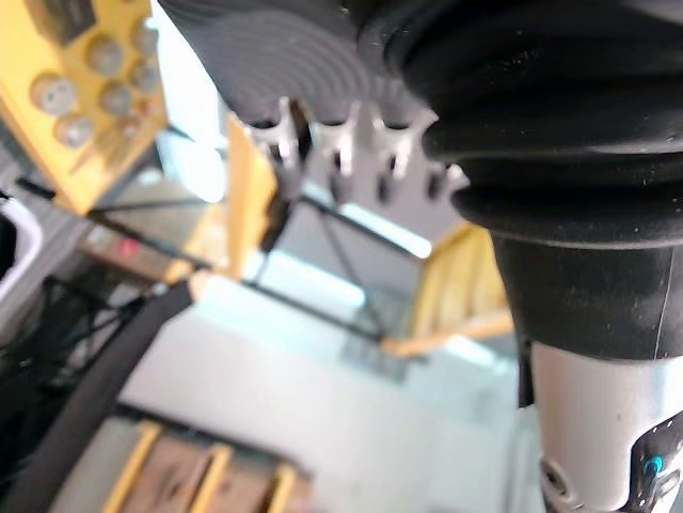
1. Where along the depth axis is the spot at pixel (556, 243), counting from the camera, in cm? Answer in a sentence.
The spot at pixel (556, 243) lies at roughly 6.6 cm from the camera.
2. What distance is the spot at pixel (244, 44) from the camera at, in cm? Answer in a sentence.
In this image, the depth of the spot at pixel (244, 44) is roughly 7.8 cm.
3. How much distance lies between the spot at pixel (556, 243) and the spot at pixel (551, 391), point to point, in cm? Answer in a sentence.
The real-world distance between the spot at pixel (556, 243) and the spot at pixel (551, 391) is approximately 5.6 cm.
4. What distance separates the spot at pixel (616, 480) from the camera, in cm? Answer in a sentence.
The distance between the lens and the spot at pixel (616, 480) is 9.5 cm.
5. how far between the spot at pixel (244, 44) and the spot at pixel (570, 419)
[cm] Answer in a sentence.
The 3D distance between the spot at pixel (244, 44) and the spot at pixel (570, 419) comes to 13.5 cm.
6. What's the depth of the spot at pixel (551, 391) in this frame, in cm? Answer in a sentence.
The spot at pixel (551, 391) has a depth from the camera of 9.7 cm.
